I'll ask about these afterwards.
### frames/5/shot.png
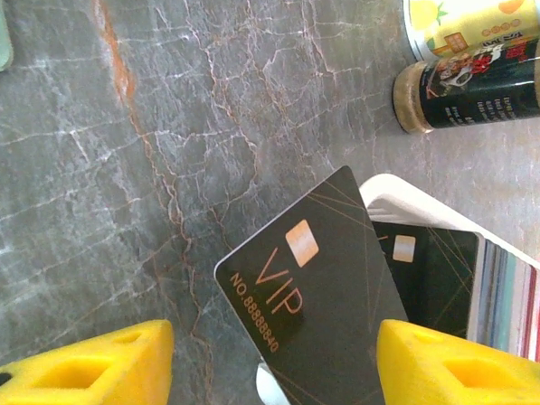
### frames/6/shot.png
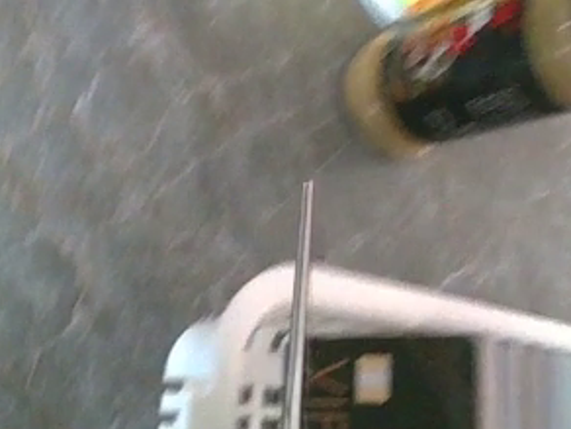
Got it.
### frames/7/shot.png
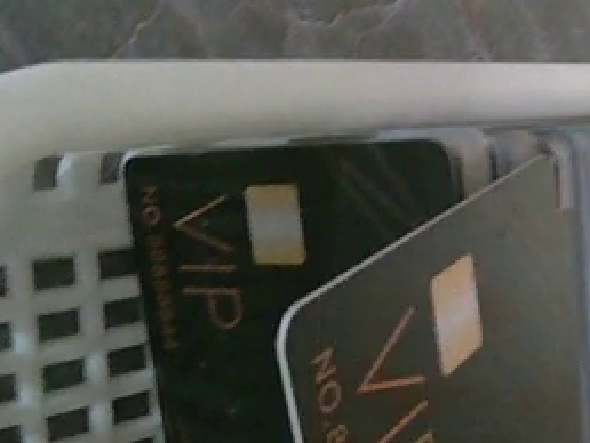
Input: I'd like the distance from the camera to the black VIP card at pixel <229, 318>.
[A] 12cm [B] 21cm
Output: A
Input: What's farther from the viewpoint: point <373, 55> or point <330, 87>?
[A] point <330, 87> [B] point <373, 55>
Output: B
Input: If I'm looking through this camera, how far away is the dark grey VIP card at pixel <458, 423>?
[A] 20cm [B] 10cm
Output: B
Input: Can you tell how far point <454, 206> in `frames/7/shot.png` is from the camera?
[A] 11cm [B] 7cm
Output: A
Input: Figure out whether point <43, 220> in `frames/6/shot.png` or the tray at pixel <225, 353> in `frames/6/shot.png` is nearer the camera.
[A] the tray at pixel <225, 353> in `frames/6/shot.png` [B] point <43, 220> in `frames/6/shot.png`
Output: A
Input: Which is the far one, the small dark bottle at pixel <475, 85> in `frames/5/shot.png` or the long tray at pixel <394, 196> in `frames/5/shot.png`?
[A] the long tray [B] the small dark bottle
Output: B
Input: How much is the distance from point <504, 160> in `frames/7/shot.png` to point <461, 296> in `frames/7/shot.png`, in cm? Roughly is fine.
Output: 2cm
